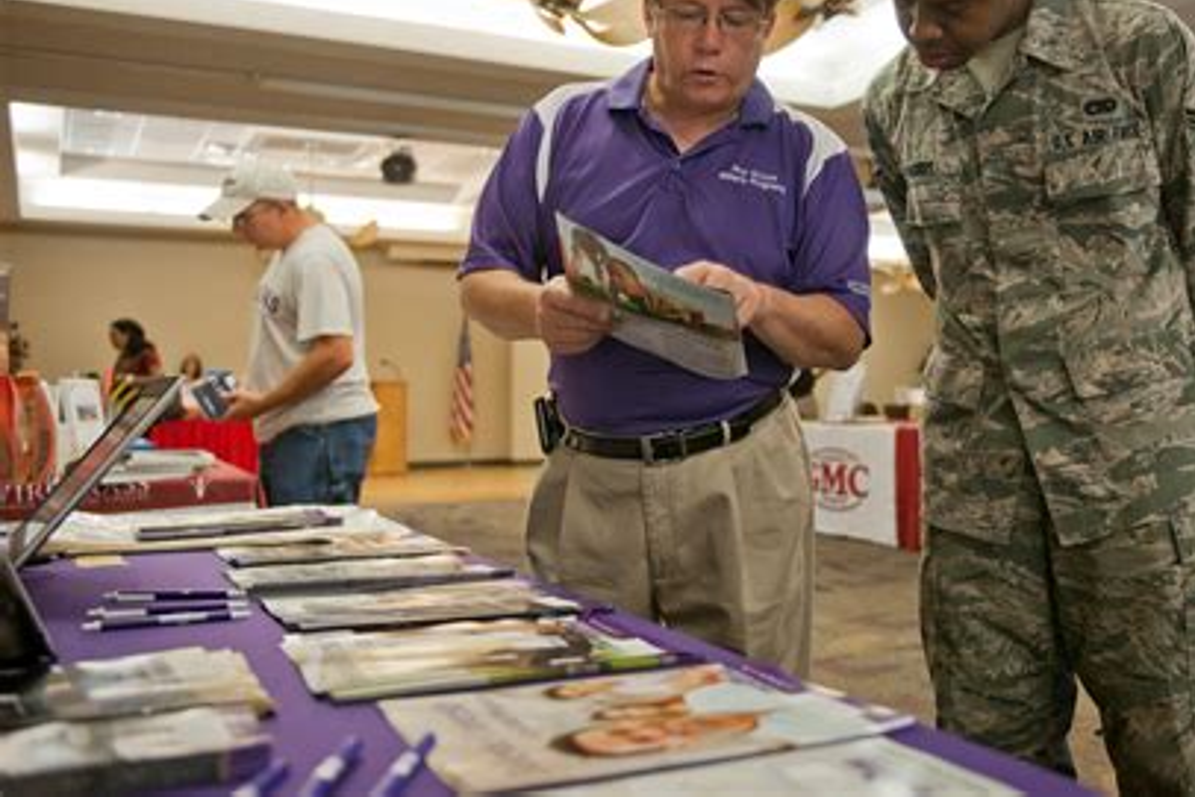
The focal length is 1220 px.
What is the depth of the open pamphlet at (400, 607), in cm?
100.5
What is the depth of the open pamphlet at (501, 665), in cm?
82.8
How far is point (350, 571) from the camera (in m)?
1.173
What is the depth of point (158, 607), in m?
1.026
